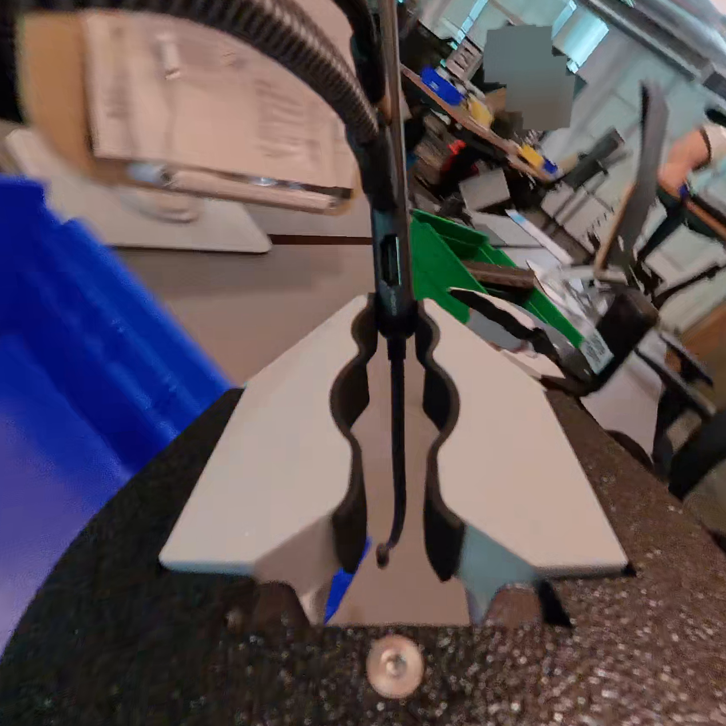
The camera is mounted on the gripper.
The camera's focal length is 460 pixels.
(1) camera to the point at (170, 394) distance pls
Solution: 0.26 meters
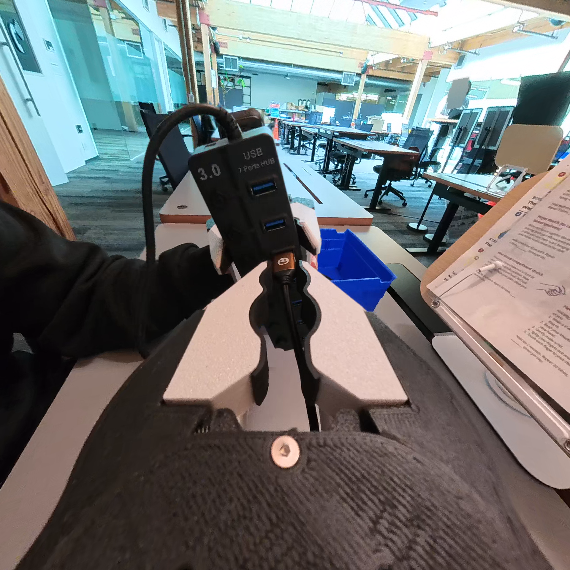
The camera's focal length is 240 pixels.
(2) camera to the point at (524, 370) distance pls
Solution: 0.26 meters
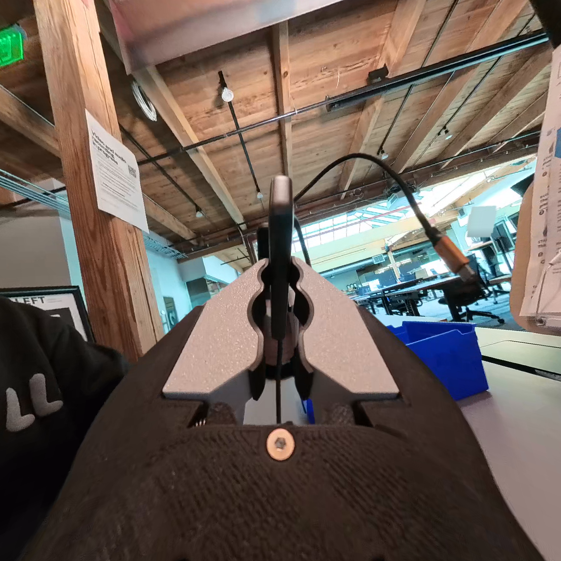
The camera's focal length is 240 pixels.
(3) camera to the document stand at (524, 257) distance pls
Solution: 0.34 meters
